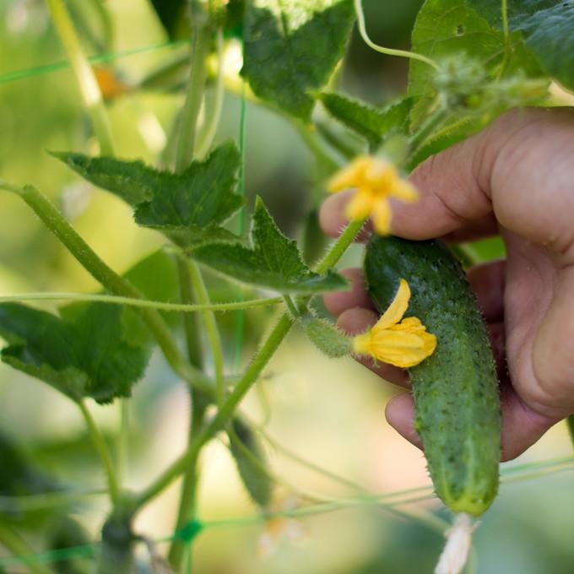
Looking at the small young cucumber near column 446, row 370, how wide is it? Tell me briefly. Approximately 3.4 centimeters.
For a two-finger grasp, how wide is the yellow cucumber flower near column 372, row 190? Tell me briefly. roughly 2.6 centimeters
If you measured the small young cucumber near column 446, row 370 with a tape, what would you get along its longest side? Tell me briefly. Approximately 11.2 centimeters.
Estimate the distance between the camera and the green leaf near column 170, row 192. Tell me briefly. Around 50.9 centimeters.
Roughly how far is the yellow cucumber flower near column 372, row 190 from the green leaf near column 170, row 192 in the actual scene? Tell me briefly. Best guess: 12.2 centimeters.
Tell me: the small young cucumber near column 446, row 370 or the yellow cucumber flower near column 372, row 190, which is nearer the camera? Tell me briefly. I'd say the yellow cucumber flower.
